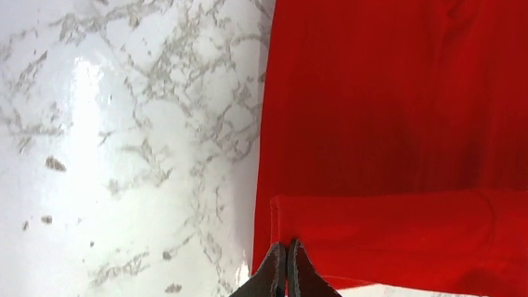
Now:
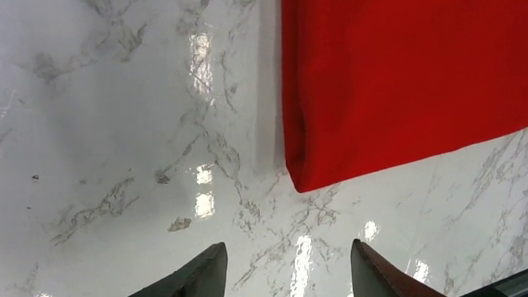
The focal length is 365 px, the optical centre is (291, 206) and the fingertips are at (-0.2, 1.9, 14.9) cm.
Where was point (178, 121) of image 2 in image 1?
[182, 223]
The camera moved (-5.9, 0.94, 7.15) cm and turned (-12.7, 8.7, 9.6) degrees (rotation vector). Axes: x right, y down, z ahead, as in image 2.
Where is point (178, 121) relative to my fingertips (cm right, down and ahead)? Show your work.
Match in image 1: (182, 223)
Lens distortion: small
Without the rotation = (182, 223) rotated by (12.7, -8.7, -9.6) degrees = (115, 165)
Shift in x = 115 - 178 = -63 px
Pixels from centre = 115 - 291 = -176 px
Depth = (focal length × move right - pixels from centre × move ahead) / shift = (365 × (-5.9) - (-176) × 7.15) / (-63) = (-2153.5 - (-1258.4)) / (-63) = -895.1 / (-63) = 14.2 cm
Right of the camera = (x - centre x) × depth / focal length = (178 - 291) × 14.2 / 365 = -4.4 cm
Down from the camera = (y - centre y) × depth / focal length = (121 - 206) × 14.2 / 365 = -3.3 cm
Offset = (right, down, depth) - fingertips = (-4.4, -3.3, 14.2) - (-0.2, 1.9, 14.9) = (-4.2, -5.2, -0.7) cm
Would closing now pinch that exact spot? no
